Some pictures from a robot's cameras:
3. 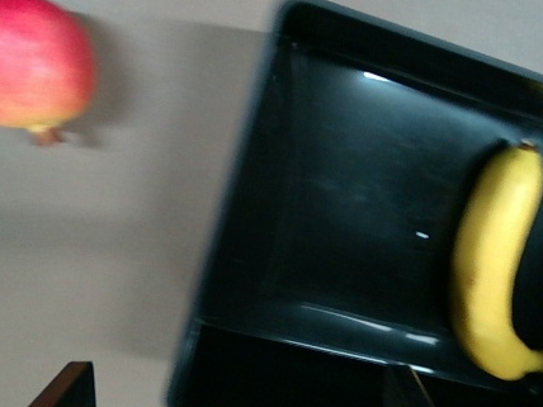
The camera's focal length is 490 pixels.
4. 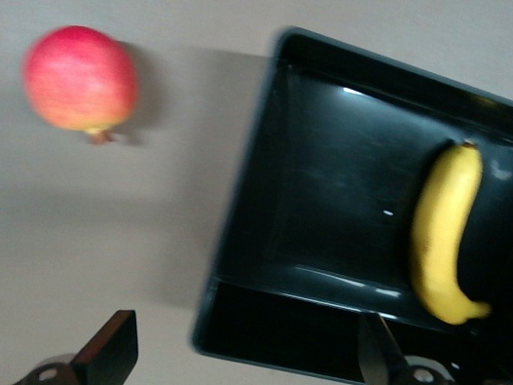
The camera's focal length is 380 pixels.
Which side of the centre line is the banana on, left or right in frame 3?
Right

